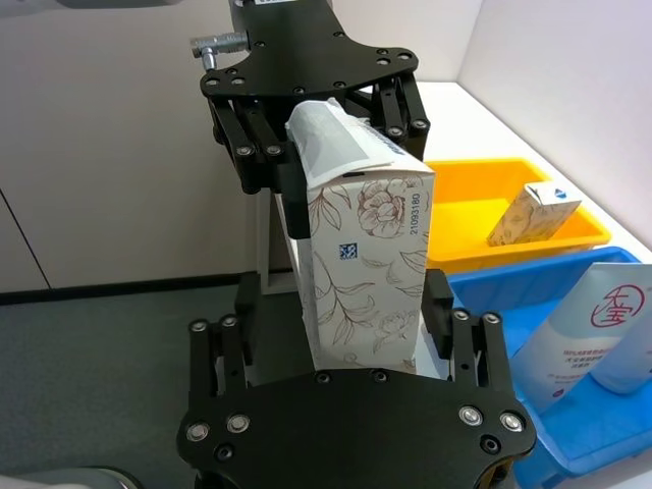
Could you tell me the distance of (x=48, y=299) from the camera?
1.30 meters

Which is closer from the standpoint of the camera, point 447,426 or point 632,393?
point 447,426

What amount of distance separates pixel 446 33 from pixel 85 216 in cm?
104.4

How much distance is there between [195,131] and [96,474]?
0.77m

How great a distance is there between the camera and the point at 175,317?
130.2 cm

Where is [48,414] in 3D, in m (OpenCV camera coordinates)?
(-0.747, 0.461, 1.060)

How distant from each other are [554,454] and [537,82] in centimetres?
66.5

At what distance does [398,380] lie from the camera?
0.395 feet

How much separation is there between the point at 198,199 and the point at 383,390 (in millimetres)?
1086

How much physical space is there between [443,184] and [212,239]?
0.81 m

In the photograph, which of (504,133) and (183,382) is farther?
(183,382)

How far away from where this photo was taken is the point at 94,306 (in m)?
1.32

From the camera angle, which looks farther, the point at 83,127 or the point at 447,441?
the point at 83,127

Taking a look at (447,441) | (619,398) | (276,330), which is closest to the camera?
(447,441)

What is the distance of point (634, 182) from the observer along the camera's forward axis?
1.879ft

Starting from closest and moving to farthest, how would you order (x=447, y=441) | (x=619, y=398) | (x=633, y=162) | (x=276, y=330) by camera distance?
(x=447, y=441), (x=619, y=398), (x=633, y=162), (x=276, y=330)

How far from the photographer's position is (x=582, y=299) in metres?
0.27

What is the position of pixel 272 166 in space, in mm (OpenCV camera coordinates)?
(-21, -29, 152)

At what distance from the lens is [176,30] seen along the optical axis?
822 millimetres

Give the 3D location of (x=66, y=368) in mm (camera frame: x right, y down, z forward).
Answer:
(-762, 369, 1157)

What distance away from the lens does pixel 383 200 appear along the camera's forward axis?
11.0cm

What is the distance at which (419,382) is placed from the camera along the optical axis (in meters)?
0.12

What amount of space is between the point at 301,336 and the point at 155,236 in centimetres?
54.0
